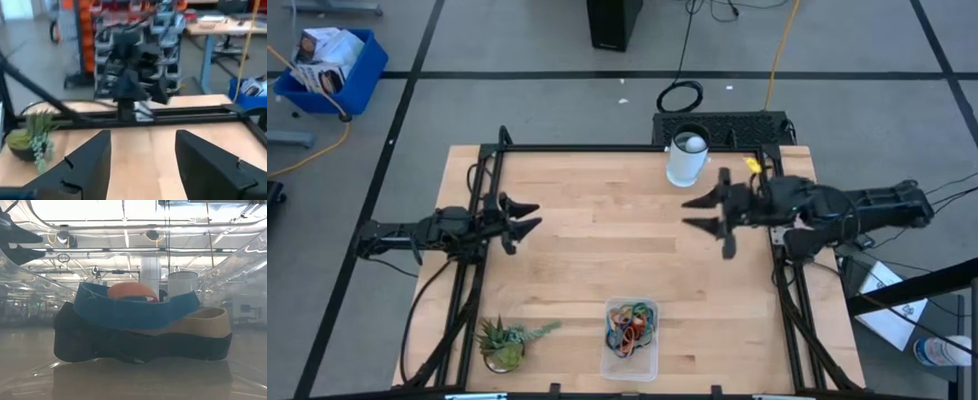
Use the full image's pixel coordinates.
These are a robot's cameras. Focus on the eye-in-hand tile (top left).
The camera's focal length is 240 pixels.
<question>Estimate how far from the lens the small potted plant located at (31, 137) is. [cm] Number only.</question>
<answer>56.9</answer>
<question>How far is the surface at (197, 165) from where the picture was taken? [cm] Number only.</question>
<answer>8.4</answer>
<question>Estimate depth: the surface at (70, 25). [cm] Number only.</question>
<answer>243.2</answer>
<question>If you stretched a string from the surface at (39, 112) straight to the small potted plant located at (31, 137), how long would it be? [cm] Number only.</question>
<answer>6.4</answer>
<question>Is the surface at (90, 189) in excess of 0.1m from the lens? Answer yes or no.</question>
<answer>no</answer>
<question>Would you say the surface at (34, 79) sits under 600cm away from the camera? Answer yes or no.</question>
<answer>yes</answer>
